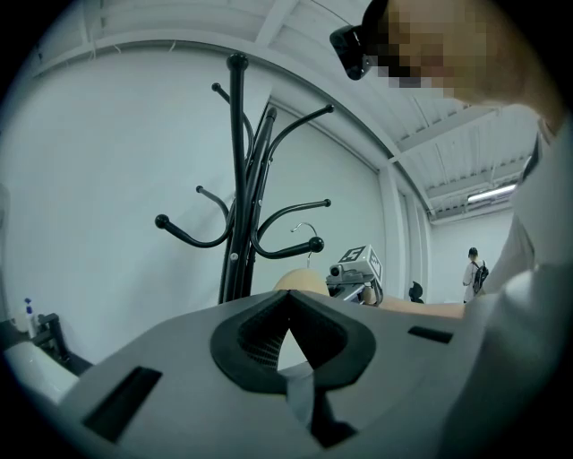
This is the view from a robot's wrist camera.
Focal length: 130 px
the surface at (334, 133) depth value - 1.144 m
range to the surface at (224, 109) - 0.521 m
extra depth of the surface at (208, 154) over the surface at (225, 232) - 0.244 m
